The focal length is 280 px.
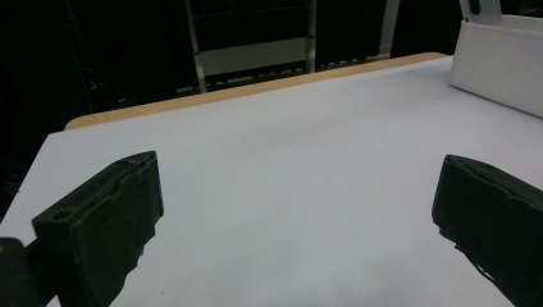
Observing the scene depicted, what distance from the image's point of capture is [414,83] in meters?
0.46

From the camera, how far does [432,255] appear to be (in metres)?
0.19

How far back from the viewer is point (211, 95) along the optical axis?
51.0cm

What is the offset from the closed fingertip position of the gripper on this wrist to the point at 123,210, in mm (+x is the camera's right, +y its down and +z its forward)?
(-48, 7, -43)

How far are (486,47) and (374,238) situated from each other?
34.5 centimetres

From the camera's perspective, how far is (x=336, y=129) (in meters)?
0.34

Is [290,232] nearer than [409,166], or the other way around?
[290,232]

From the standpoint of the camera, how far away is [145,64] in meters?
1.64

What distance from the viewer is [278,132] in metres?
0.35

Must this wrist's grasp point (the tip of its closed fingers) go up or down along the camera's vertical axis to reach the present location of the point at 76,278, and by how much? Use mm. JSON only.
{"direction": "down", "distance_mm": 19}

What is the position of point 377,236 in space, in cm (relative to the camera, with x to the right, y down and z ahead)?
(8.0, 6.2, 20.9)

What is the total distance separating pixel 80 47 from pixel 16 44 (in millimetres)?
677

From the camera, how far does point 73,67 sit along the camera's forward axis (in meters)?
1.16

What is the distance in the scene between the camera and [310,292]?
0.18 meters

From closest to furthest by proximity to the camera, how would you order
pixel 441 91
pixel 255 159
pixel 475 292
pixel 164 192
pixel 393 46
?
pixel 475 292, pixel 164 192, pixel 255 159, pixel 441 91, pixel 393 46

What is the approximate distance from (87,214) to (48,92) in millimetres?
1443

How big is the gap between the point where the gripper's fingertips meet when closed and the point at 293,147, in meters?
0.20

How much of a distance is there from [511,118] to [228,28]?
168.4 centimetres

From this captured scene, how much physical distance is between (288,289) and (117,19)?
1.81m

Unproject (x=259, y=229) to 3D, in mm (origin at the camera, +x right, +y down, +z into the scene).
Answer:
(-10, 60, 220)

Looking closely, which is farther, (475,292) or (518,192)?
(475,292)

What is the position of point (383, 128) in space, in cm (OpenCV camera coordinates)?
(13.8, -3.1, 34.3)

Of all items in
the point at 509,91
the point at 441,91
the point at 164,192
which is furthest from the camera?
the point at 441,91

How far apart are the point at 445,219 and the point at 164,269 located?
17.8cm

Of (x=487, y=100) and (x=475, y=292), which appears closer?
(x=475, y=292)

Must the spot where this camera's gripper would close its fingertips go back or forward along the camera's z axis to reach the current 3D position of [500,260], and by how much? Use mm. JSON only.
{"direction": "back", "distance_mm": 45}

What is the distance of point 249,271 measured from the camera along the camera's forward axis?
189mm
